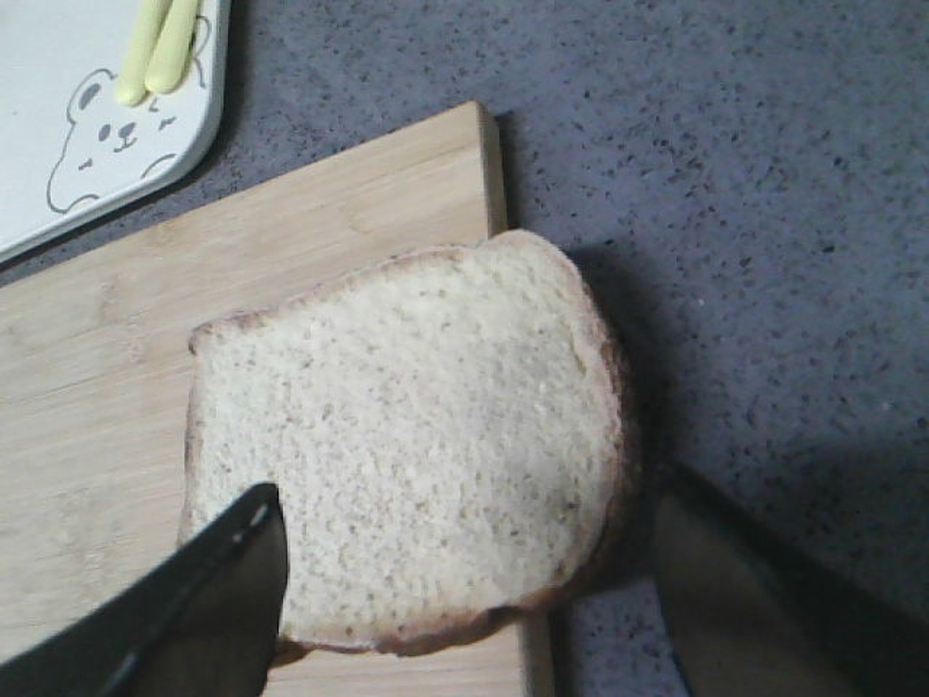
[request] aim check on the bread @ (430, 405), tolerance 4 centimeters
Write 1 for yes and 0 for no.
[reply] 1
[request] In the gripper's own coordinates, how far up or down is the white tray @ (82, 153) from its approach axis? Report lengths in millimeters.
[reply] 26 millimeters up
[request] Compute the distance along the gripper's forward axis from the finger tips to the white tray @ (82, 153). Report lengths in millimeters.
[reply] 290 millimeters
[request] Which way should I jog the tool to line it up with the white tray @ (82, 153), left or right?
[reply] left
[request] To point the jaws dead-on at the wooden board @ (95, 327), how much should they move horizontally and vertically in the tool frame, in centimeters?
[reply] 15.5 centimeters to the left, 3.2 centimeters down
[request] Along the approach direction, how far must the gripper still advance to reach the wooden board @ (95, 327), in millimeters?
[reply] 181 millimeters
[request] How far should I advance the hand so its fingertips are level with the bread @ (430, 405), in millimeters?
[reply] 73 millimeters
